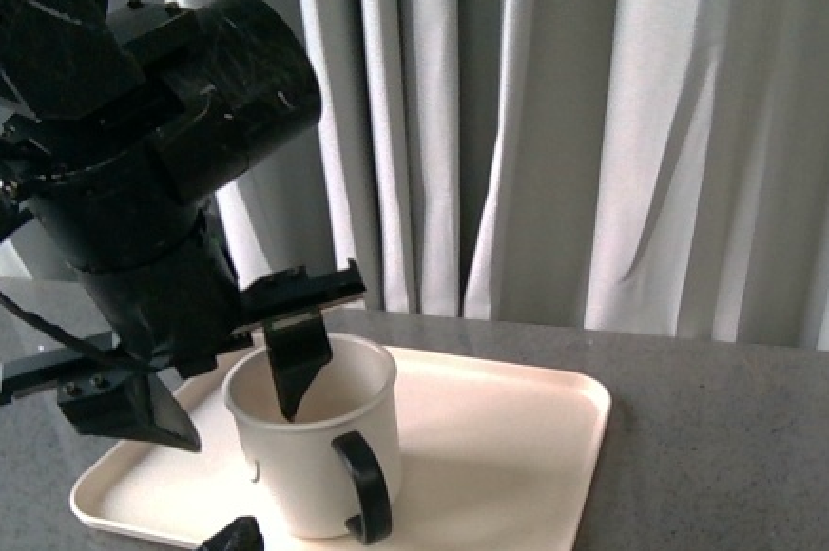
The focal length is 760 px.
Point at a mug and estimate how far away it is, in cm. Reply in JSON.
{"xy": [327, 464], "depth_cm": 39.2}
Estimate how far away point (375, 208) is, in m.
0.63
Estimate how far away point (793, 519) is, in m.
0.45
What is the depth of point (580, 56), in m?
0.54
